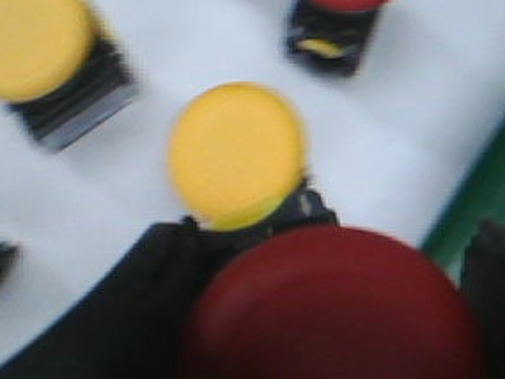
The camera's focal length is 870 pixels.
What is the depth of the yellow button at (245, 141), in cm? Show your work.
Actual size ~ 3.8 cm
Edges: (185, 202), (286, 102)
Apparent size = sqrt((286 - 185)**2 + (202 - 102)**2) = 142 px
Depth = focal length * actual size / apparent size = 870 * 3.8 / 142 = 23.3 cm
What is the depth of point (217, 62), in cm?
31.5
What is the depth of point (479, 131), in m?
0.31
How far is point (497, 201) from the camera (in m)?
0.24
